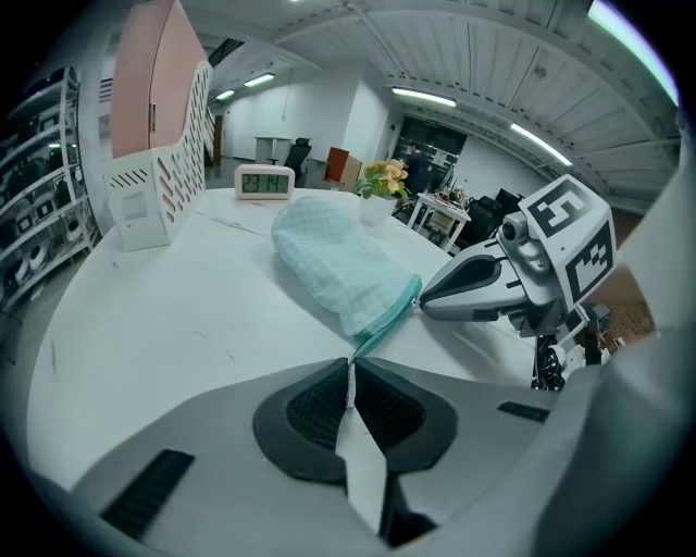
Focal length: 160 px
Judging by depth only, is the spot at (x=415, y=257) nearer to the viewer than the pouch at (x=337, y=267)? No
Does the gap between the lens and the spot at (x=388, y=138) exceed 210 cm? Yes
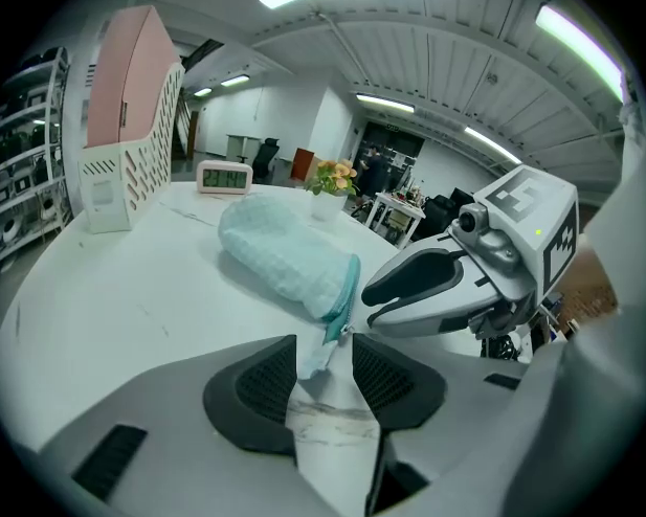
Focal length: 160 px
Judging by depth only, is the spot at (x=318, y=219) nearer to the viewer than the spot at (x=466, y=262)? No
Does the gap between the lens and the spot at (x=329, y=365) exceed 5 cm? Yes
